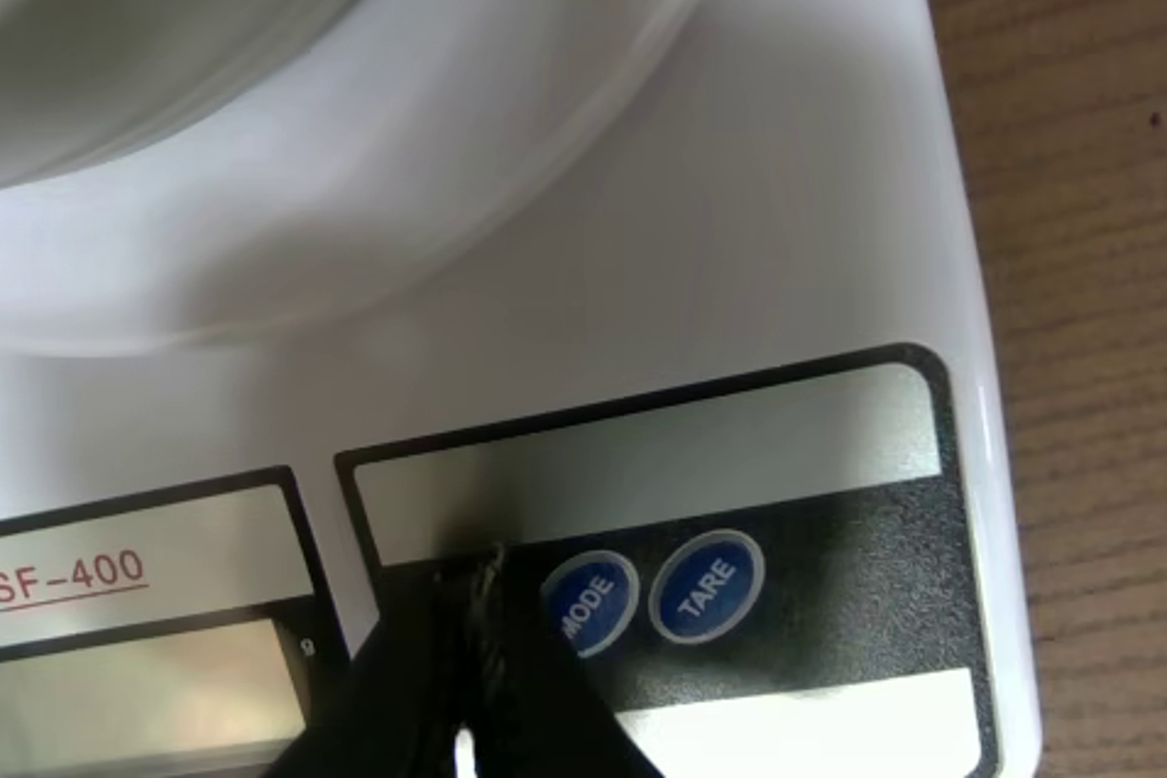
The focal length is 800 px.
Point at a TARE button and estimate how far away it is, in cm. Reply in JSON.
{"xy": [705, 588], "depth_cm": 9.1}
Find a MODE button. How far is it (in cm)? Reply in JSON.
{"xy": [588, 607], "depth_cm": 9.4}
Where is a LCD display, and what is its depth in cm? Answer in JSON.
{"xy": [103, 700], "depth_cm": 10.5}
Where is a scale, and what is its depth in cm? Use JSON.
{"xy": [835, 216], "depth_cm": 8.2}
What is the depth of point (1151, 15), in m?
0.095
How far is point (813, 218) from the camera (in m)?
0.083
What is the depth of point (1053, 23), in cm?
9.7
